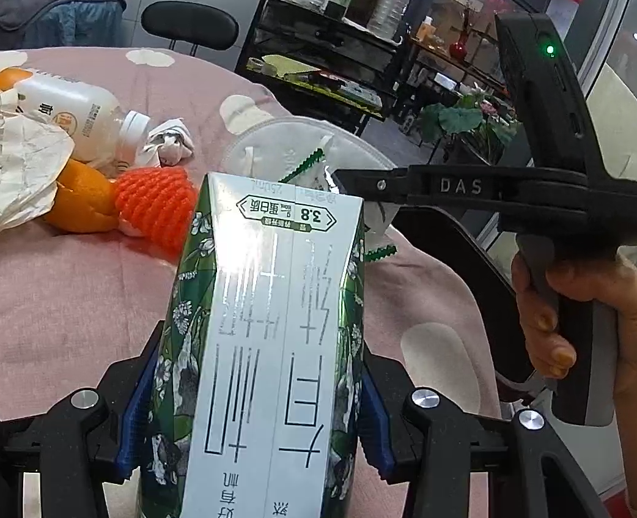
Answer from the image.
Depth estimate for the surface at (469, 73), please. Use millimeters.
It's about 3670 mm away.
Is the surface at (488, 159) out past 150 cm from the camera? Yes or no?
Yes
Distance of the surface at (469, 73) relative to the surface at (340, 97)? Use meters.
~3.823 m
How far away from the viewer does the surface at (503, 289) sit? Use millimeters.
I'd say 508 mm.
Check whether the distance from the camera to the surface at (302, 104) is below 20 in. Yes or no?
No
